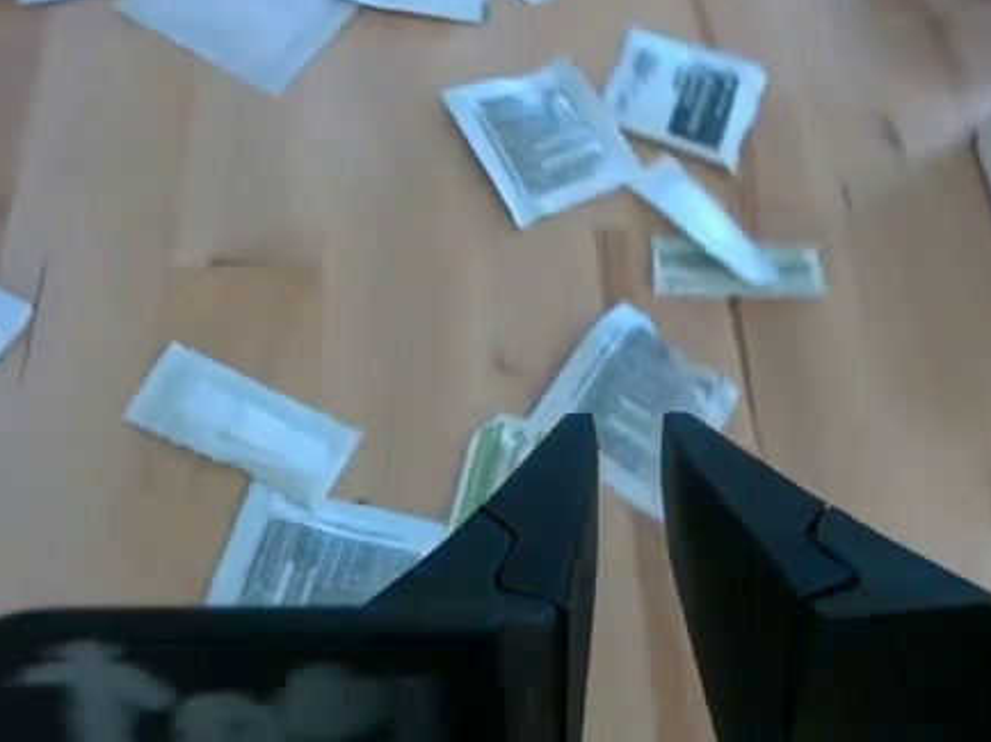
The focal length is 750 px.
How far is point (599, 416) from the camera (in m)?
0.225
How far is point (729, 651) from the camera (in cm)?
7.7
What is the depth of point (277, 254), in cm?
22.8
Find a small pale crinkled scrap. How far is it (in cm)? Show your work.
Pixel: (208, 409)
Opposite edges: (147, 379), (338, 471)
Span in the image = sqrt((338 - 147)^2 + (471 - 379)^2) = 212 px
True span ≈ 5.9 cm
Distance = focal length * true span / span in the image = 750 * 5.9 / 212 = 20.9 cm
